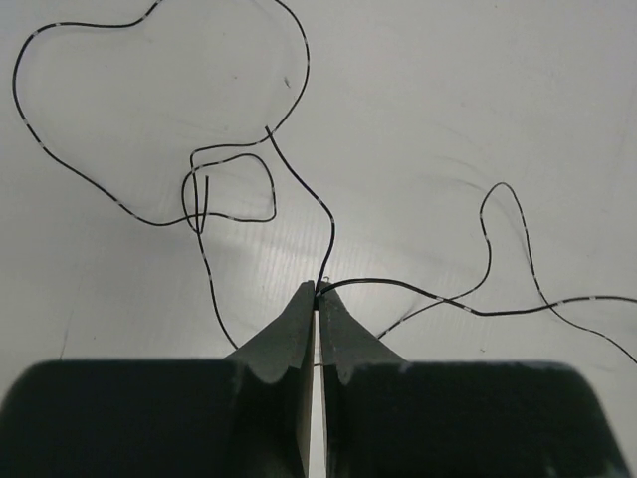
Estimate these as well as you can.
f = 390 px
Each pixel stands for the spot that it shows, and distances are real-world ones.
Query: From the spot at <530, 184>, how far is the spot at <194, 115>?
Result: 10.3 inches
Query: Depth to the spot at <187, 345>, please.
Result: 9.8 inches
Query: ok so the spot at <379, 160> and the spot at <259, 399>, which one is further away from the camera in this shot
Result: the spot at <379, 160>
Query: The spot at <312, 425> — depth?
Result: 3.5 inches
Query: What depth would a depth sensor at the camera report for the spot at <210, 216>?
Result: 9.7 inches
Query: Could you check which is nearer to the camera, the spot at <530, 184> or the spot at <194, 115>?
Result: the spot at <194, 115>
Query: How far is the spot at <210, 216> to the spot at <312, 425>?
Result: 7.2 inches
